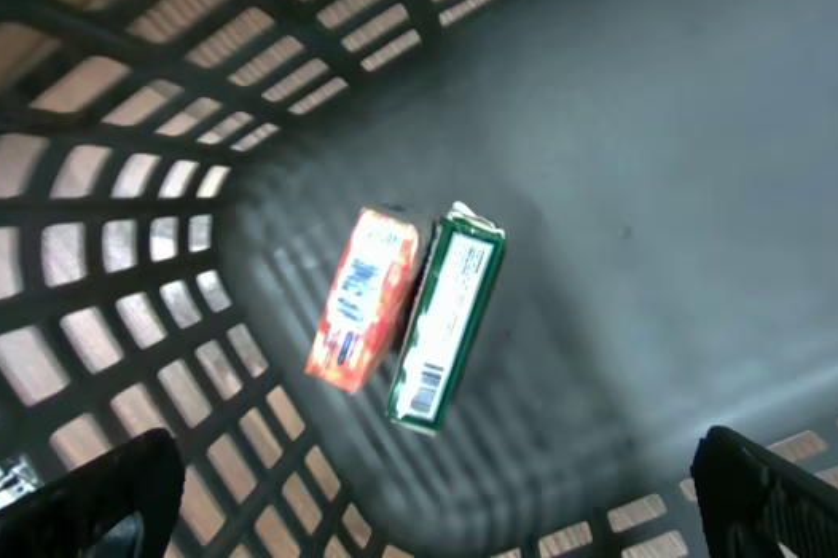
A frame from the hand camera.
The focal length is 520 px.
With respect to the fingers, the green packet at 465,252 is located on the right.
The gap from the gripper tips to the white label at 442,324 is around 12 cm.
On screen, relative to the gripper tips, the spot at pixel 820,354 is higher.
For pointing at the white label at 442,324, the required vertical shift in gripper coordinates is down.
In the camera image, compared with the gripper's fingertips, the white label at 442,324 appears higher.
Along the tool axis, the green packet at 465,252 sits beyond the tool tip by 12 cm.
